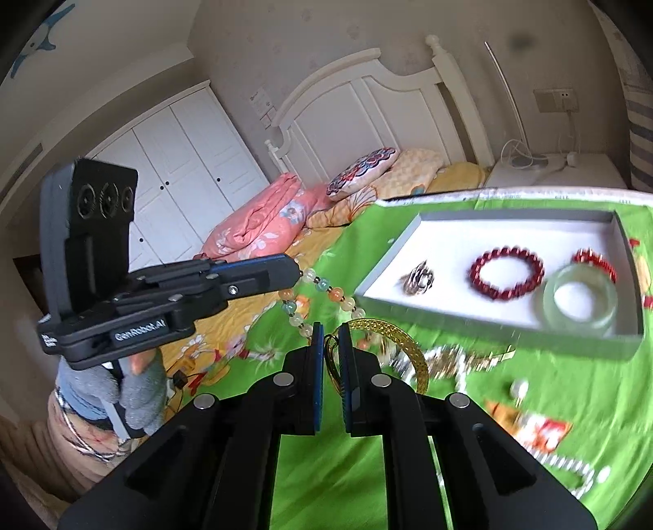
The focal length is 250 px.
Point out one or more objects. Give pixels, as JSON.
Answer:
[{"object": "gold bangle", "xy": [408, 338]}, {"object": "bead necklace", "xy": [326, 285]}]

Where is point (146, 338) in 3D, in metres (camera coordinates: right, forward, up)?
(-0.075, 0.081, -0.028)

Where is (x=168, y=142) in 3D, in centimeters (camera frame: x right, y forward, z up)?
(-141.5, 167.4, 112.3)

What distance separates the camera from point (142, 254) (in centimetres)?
170.7

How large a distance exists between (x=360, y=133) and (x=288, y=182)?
462 mm

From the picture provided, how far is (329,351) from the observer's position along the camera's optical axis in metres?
0.123

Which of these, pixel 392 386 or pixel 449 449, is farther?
pixel 392 386

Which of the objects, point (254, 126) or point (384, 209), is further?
point (254, 126)

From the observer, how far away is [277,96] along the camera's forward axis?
1391mm

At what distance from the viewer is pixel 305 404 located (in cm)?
6.9

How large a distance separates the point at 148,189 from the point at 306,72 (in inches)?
61.98

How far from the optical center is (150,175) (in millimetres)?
1646

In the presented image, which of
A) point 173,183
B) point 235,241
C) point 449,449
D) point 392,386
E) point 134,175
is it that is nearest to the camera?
point 449,449

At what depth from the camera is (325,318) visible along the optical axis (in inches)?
12.54

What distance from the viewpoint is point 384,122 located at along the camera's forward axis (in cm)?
102.5

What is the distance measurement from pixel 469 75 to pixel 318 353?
1074mm

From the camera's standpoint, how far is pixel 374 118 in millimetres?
1046

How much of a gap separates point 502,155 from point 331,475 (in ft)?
3.556
